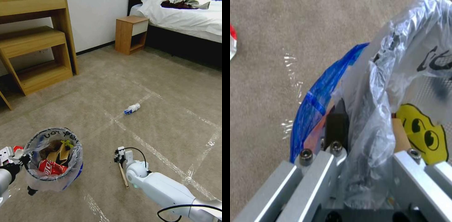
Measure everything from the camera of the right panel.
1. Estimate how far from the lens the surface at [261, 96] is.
39.9 centimeters
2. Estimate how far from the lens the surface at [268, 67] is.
43.3 centimeters
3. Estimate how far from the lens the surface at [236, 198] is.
31.1 centimeters
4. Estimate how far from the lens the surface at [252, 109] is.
37.8 centimeters
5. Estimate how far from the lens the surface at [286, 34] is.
49.9 centimeters
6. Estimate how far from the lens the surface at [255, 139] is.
36.2 centimeters
